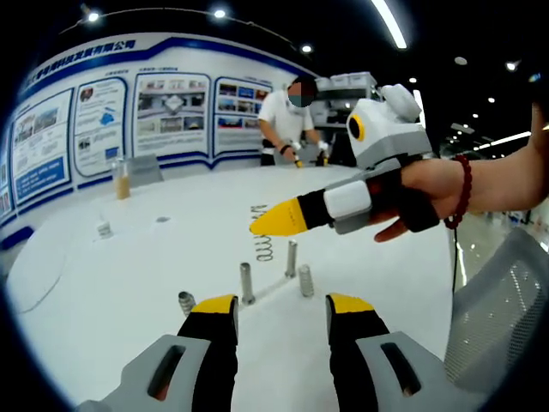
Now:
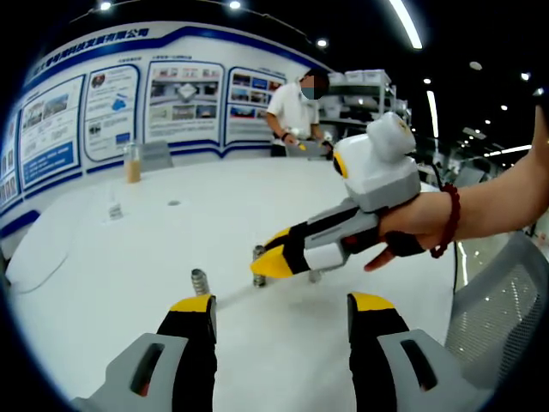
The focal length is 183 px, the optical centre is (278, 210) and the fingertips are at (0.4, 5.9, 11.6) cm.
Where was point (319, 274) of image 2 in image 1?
[310, 287]
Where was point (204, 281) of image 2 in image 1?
[192, 304]
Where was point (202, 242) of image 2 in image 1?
[192, 260]
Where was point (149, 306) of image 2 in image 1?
[142, 329]
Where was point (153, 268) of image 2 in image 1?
[143, 289]
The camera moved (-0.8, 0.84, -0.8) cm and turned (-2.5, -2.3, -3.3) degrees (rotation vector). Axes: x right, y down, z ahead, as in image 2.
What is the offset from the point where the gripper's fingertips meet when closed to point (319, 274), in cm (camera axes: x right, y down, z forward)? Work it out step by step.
Same point in image 1: (310, 287)
Lens distortion: small
With the camera's turn undone = (310, 287) rotated by (2.5, 2.3, 3.3) degrees = (313, 280)
Disparity in x = 313 - 319 = -6 px, too small to triangulate
Depth: about 23.3 cm
Right of the camera: about 5.5 cm
Down from the camera: about 8.7 cm
From the fingertips = (right, down, depth) - fingertips = (5.5, 8.7, 23.3) - (0.4, 5.9, 11.6) = (5.1, 2.8, 11.7) cm
Between the fingers? no
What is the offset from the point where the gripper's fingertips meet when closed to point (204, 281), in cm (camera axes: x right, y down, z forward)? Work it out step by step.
Same point in image 1: (192, 304)
Lens distortion: too large to triangulate
Depth: about 15.7 cm
Right of the camera: about -7.2 cm
Down from the camera: about 6.9 cm
From the fingertips = (right, down, depth) - fingertips = (-7.2, 6.9, 15.7) - (0.4, 5.9, 11.6) = (-7.6, 1.0, 4.1) cm
Between the fingers? no
